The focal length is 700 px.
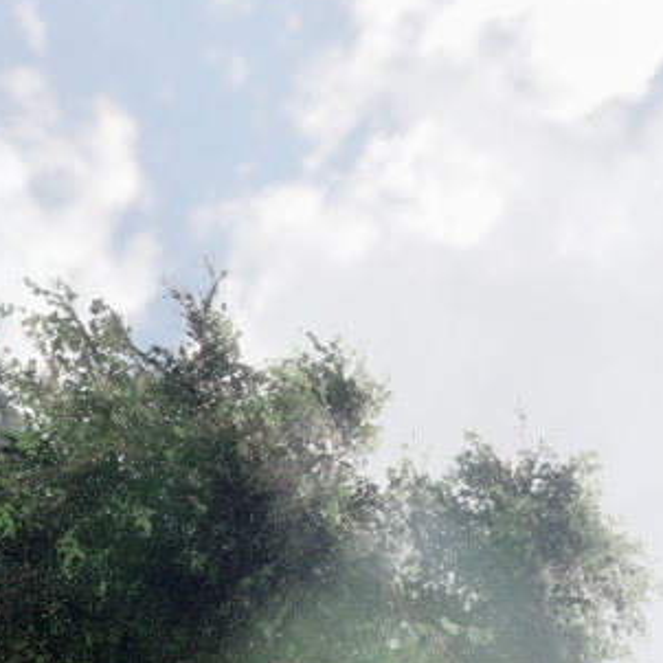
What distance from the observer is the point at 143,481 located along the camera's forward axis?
3.24m

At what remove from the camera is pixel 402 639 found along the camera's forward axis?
308 centimetres

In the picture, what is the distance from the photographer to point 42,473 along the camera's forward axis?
2.96 metres

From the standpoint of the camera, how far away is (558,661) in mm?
4723

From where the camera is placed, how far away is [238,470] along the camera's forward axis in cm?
354

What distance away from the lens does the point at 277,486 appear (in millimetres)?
3529

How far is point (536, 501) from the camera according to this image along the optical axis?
5.63 m

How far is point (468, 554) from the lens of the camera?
4752 mm

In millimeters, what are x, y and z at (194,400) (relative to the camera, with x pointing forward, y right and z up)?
(6292, -1111, -661)

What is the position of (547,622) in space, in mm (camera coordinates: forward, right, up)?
(4814, 1630, -2194)

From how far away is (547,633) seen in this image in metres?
4.83

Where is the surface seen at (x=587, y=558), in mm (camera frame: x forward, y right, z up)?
(4406, 1758, -1566)
